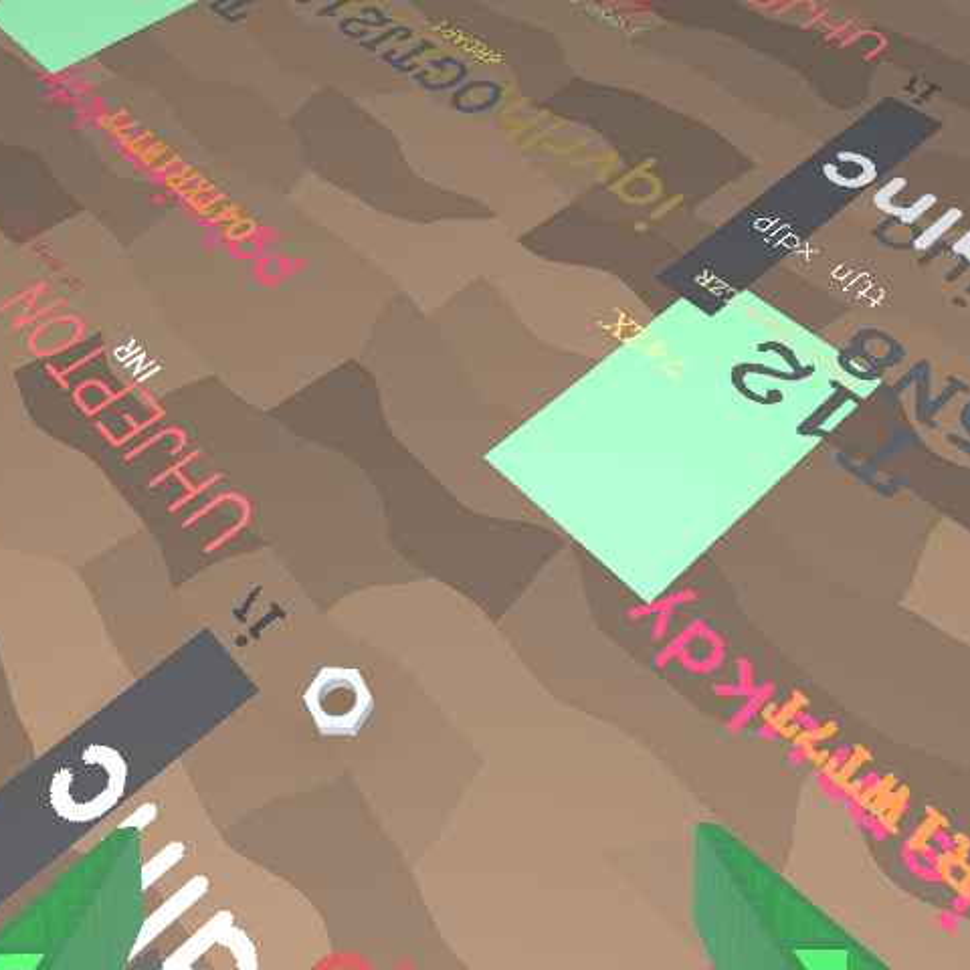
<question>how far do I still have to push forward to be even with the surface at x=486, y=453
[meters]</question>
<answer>Close to 0.160 meters.</answer>
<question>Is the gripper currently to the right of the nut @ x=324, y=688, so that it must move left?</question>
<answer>Yes.</answer>
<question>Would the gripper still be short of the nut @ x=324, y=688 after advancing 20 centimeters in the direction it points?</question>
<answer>No.</answer>
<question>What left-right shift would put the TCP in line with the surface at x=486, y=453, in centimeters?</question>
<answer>About 2.3 centimeters to the right, I think.</answer>
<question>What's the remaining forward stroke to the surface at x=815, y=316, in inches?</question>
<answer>About 7.6 inches along the axis.</answer>
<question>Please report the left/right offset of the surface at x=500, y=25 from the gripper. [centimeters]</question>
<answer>For the surface at x=500, y=25: 3.9 centimeters to the right.</answer>
